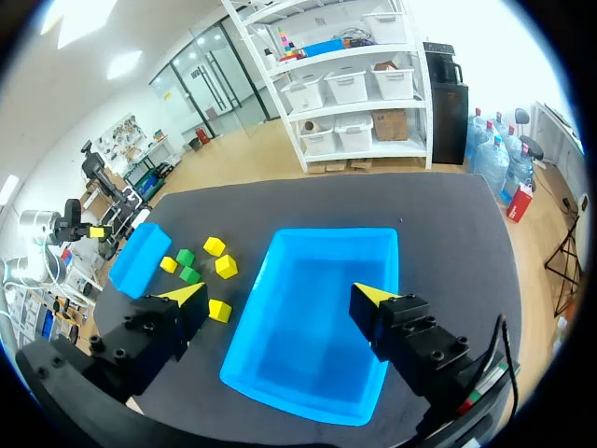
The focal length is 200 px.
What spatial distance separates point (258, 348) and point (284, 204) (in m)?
0.301

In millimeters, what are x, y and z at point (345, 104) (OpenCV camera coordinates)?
(416, -804, 1181)

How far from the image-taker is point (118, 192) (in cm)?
217.7

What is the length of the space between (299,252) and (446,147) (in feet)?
5.027

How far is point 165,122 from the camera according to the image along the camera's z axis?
3.696 metres

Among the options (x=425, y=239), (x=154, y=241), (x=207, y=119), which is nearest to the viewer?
(x=425, y=239)

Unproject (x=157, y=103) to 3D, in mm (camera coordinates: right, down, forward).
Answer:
(-3096, -2753, 3363)

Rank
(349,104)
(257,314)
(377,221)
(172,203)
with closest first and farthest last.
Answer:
(257,314)
(377,221)
(172,203)
(349,104)

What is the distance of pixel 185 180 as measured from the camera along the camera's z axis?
2.973 meters

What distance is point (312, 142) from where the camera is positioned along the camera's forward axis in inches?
59.57

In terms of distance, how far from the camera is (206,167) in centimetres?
294.5

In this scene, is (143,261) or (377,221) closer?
(377,221)

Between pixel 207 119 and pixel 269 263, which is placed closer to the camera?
pixel 269 263

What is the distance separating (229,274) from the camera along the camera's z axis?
13.77 inches

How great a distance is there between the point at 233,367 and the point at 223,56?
12.922 feet

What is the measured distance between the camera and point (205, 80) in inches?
114.38

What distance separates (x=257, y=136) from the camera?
9.744 ft

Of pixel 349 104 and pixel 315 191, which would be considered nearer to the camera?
pixel 315 191

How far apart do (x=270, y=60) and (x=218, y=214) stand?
4.236 feet

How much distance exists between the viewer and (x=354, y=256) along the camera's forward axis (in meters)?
0.268

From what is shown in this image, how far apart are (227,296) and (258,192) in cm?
28.2

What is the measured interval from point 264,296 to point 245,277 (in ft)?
0.351

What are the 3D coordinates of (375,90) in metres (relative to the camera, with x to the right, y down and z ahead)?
(0.680, -0.981, 1.165)
